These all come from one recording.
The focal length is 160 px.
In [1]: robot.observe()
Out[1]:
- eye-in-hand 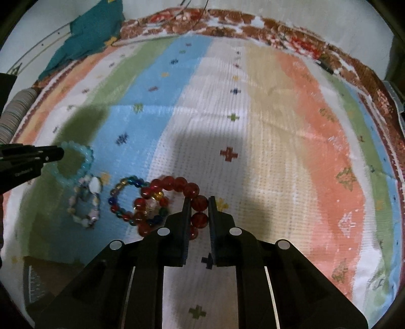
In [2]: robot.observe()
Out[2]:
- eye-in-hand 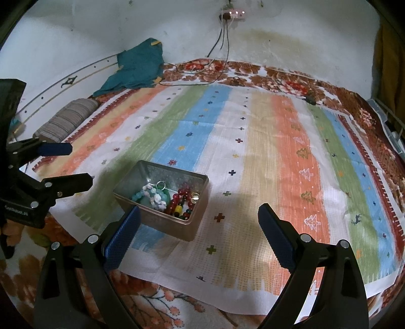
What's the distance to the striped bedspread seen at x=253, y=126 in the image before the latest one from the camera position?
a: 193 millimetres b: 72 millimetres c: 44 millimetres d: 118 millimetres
a
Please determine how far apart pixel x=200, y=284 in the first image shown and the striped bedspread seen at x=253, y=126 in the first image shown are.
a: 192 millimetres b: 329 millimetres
a
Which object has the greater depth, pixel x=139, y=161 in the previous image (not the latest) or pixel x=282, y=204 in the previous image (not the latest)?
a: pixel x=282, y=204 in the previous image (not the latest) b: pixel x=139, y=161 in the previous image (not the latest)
b
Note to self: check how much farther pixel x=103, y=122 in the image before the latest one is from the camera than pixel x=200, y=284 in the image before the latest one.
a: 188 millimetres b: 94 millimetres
b
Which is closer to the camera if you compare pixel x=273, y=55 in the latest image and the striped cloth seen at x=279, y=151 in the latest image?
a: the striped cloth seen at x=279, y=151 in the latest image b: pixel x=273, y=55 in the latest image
a
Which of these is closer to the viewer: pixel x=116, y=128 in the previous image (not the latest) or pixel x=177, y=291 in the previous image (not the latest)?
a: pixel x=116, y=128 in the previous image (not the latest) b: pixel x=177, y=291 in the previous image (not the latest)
b
